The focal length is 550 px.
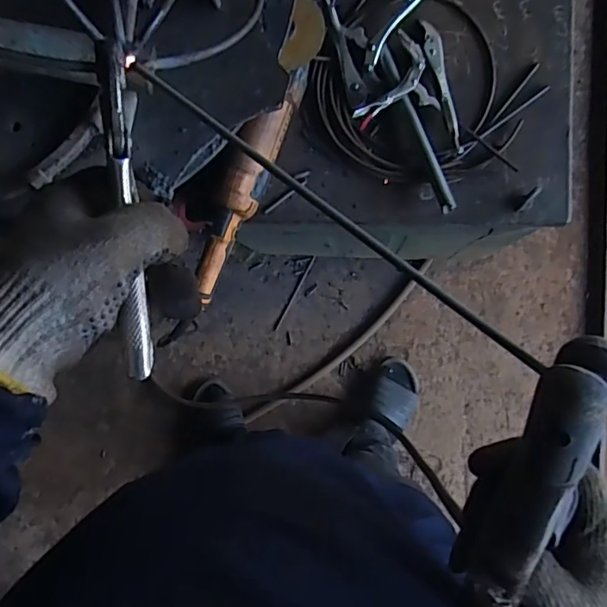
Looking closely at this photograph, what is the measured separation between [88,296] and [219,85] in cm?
22.3

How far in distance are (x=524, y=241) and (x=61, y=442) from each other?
3.759 feet

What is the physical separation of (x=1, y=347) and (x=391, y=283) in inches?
41.10

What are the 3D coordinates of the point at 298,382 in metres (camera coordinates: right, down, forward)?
(-0.011, 0.176, 1.226)

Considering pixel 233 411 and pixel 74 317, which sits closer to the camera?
pixel 74 317

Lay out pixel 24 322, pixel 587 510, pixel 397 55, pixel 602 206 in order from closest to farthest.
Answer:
pixel 24 322 < pixel 587 510 < pixel 397 55 < pixel 602 206

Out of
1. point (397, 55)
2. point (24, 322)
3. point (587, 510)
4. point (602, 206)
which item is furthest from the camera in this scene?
point (602, 206)

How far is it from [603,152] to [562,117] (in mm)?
600

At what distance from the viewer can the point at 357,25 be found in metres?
0.718

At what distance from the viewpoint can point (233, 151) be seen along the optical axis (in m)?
0.660

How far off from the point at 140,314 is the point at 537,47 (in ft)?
2.171

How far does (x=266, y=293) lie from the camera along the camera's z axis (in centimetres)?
125.2

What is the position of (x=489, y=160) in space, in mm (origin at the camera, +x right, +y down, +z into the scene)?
(238, -183, 704)

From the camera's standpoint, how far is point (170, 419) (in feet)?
3.817

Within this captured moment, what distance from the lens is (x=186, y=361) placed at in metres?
1.248

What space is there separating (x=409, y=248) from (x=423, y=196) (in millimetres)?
478

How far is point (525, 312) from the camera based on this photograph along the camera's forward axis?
3.990 feet

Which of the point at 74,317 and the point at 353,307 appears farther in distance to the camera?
the point at 353,307

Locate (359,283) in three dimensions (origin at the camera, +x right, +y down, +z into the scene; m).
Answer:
(0.127, -0.046, 1.236)

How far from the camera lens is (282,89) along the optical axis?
39.8 centimetres

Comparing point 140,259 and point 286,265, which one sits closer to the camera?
point 140,259

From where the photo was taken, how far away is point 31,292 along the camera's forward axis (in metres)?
0.249

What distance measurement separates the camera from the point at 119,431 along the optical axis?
1.221 meters
